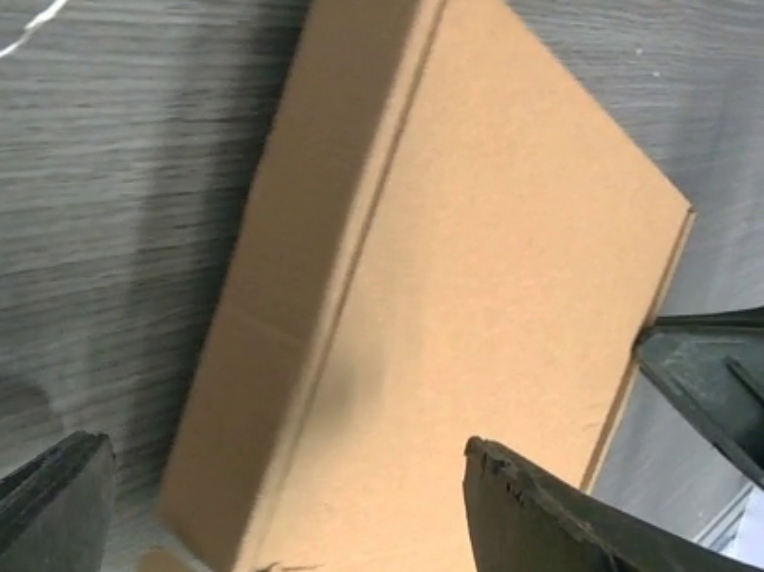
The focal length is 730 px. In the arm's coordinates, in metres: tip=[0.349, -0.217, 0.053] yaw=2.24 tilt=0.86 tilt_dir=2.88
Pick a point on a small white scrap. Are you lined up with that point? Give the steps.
Small white scrap: pixel (51, 12)
Where the gripper would land if it went straight down: (279, 445)
Offset right in the picture ≈ -0.023 m
Offset up in the picture ≈ 0.081 m
Picture right, in the arm's axes = (cos(yaw), sin(yaw)) = (cos(2.24), sin(2.24)) = (-0.620, 0.784)
Picture up, in the arm's axes = (-sin(yaw), cos(yaw)) = (-0.784, -0.620)
Move = offset right * picture right + offset up * picture up = -0.023 * (-0.620, 0.784) + 0.081 * (-0.784, -0.620) = (-0.049, -0.068) m
New position = tip + move = (0.349, -0.217) + (-0.049, -0.068) = (0.300, -0.285) m
Distance to move = sqrt((-0.049)^2 + (-0.068)^2) = 0.084 m
Lined up (within 0.02 m)? 0.084 >= 0.02, so no
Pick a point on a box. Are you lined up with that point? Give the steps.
Box: pixel (461, 239)
Where the gripper would land if it went straight down: (279, 445)
Offset right in the picture ≈ 0.054 m
Offset up in the picture ≈ 0.033 m
Picture right, in the arm's axes = (cos(yaw), sin(yaw)) = (cos(2.24), sin(2.24)) = (-0.620, 0.784)
Picture up, in the arm's axes = (-sin(yaw), cos(yaw)) = (-0.784, -0.620)
Move = offset right * picture right + offset up * picture up = 0.054 * (-0.620, 0.784) + 0.033 * (-0.784, -0.620) = (-0.059, 0.022) m
New position = tip + move = (0.349, -0.217) + (-0.059, 0.022) = (0.290, -0.195) m
Distance to move = sqrt((-0.059)^2 + 0.022^2) = 0.063 m
Lined up (within 0.02 m)? 0.063 >= 0.02, so no
